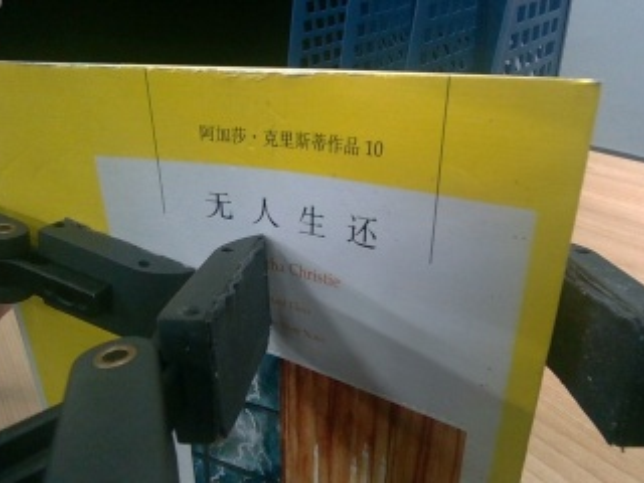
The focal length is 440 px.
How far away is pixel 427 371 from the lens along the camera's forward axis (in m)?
0.086

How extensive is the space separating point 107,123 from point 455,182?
0.306 feet

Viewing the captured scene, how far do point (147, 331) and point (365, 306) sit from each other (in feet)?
0.158

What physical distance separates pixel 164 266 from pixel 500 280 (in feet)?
0.226

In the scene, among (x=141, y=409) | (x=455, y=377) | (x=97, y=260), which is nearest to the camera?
(x=141, y=409)

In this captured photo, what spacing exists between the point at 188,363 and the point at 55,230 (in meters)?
0.080

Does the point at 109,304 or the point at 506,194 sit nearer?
the point at 506,194

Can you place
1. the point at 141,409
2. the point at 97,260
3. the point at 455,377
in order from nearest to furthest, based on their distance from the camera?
the point at 141,409, the point at 455,377, the point at 97,260

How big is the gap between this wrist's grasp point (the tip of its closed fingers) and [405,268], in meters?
0.029

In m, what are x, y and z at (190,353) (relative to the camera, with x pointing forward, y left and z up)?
(0.067, 0.019, -0.017)

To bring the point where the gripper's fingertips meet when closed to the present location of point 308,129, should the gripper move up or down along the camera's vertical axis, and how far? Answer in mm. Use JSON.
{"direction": "up", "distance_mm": 31}

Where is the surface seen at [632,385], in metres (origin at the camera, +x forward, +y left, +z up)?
(0.062, -0.047, -0.022)

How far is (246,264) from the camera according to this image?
3.24 inches

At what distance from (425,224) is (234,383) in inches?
1.68

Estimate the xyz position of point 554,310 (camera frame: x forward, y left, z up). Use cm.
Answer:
(7.2, -4.0, -1.2)

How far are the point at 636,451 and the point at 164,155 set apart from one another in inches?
10.31

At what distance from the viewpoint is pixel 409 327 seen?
8.5 centimetres

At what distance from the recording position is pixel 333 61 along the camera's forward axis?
0.517 metres

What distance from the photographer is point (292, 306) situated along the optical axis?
96 millimetres

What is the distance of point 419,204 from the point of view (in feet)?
0.253

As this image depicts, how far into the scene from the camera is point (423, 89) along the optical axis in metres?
0.071

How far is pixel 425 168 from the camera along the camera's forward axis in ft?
0.245

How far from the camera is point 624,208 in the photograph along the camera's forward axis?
1.281ft

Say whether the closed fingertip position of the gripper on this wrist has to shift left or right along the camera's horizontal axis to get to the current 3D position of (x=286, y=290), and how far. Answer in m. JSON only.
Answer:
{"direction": "left", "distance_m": 0.026}

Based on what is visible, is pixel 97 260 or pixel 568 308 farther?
pixel 97 260

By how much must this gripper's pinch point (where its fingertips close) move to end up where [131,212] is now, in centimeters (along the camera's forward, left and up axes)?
(0.8, 6.8, 1.4)

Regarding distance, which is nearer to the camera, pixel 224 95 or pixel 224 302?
pixel 224 302
